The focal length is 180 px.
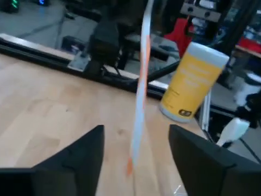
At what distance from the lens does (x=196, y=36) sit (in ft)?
0.757

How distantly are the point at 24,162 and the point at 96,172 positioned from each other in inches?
9.19

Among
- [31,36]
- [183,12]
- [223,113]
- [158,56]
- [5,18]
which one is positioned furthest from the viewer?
[5,18]

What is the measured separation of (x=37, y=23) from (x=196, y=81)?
178.68 inches

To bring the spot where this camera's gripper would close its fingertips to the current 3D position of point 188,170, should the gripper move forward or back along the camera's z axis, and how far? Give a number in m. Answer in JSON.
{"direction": "back", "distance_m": 0.026}

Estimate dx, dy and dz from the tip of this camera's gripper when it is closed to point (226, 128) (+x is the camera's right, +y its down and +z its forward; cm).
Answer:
(10.6, 1.5, 9.6)

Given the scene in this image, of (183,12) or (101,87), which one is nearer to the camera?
(183,12)

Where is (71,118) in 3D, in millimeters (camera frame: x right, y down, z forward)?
(-130, 45, 379)

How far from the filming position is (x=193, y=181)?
0.079 meters

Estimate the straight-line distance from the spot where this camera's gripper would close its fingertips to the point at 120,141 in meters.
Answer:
0.273

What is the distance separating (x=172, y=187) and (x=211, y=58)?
0.315m

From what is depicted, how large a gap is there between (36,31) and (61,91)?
374.4 centimetres

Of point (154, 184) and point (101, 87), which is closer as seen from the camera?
point (154, 184)

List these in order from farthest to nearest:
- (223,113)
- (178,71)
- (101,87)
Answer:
(223,113) > (101,87) > (178,71)

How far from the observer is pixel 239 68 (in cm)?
437.4

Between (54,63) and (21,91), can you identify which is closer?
(21,91)

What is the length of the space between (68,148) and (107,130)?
1.054 ft

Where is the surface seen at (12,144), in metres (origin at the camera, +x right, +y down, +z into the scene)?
(-0.193, 0.076, 0.274)

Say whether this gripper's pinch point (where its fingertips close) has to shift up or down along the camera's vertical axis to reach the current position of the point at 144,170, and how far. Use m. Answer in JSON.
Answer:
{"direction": "down", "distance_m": 0.115}

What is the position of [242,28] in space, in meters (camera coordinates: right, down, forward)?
(0.313, -0.194, 0.510)

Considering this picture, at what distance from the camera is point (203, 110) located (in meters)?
0.565

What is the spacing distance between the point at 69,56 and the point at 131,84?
0.263 m

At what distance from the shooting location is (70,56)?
25.51 inches

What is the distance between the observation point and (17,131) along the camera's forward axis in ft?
0.982

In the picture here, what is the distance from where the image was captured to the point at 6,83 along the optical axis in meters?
0.400

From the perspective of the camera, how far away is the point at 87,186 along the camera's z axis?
70 mm

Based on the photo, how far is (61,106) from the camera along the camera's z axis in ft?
1.319
